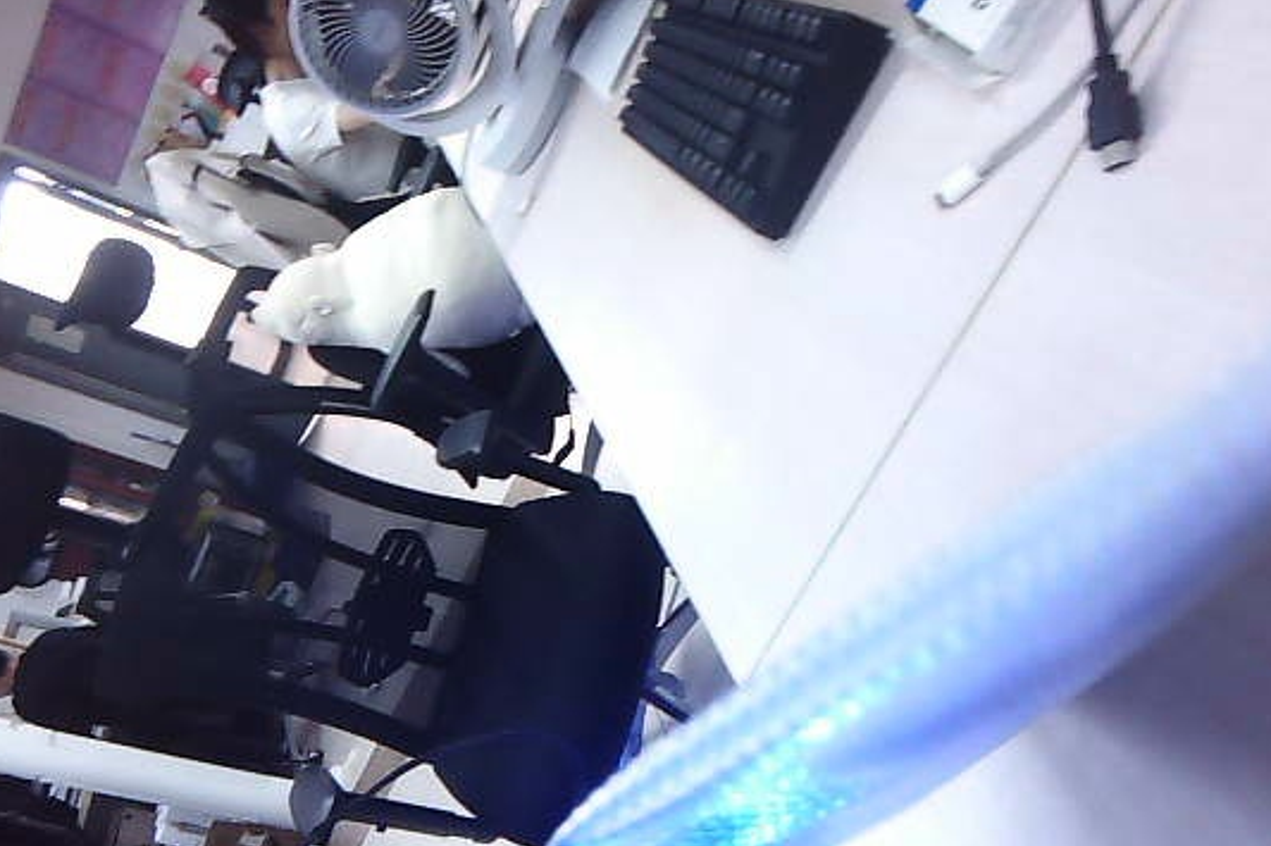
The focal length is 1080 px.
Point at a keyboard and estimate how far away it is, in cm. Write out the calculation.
Pixel: (747, 79)
Edges: (693, 184), (787, 2)
Apparent size = √((787 - 693)² + (184 - 2)²) = 205 px
True size ≈ 13.3 cm
Depth = focal length · true size / apparent size = 1080 · 13.3 / 205 = 70.1 cm
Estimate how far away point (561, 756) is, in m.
1.484
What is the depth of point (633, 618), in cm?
156.7
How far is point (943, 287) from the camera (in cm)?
51.6
